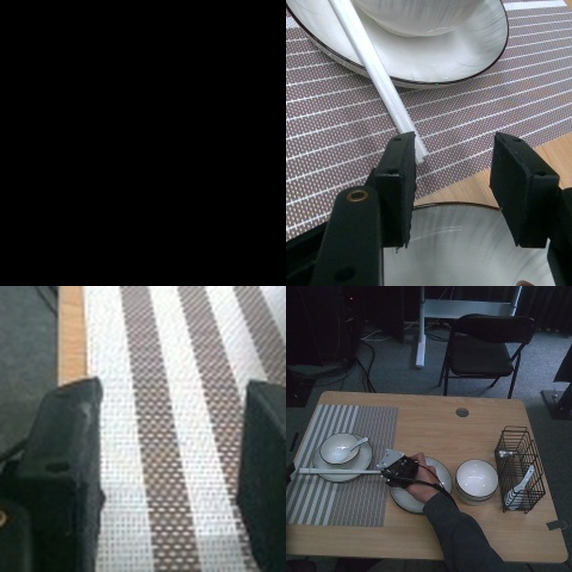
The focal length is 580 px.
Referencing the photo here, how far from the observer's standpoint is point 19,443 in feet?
3.248

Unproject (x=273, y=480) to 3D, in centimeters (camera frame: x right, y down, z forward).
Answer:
(2.0, 0.8, 8.9)

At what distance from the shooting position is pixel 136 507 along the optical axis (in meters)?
0.153

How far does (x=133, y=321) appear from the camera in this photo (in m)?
0.210

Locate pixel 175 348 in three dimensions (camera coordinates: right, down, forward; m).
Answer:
(0.011, -0.028, 0.202)

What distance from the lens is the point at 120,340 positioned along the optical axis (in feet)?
0.662

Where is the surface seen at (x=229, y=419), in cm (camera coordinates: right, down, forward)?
(2.7, -0.3, 18.0)

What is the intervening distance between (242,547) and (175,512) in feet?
0.062

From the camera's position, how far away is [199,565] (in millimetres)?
143

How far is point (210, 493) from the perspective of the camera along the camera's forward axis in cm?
15.9

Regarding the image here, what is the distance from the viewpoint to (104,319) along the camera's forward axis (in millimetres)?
209

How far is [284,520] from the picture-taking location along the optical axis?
0.278ft

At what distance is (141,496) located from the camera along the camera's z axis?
156mm
